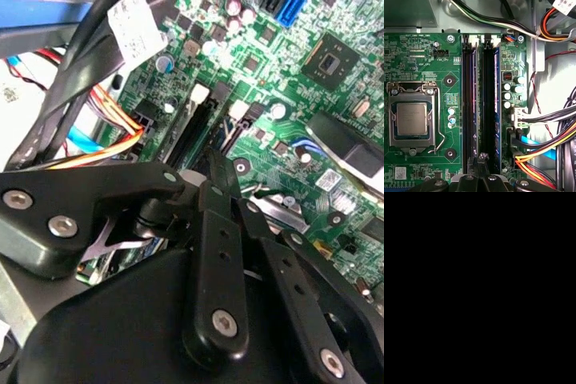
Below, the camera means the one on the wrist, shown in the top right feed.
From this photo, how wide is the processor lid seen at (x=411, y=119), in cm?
My estimate is 3.0cm.
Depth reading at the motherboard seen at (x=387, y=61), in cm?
Roughly 18.9cm.
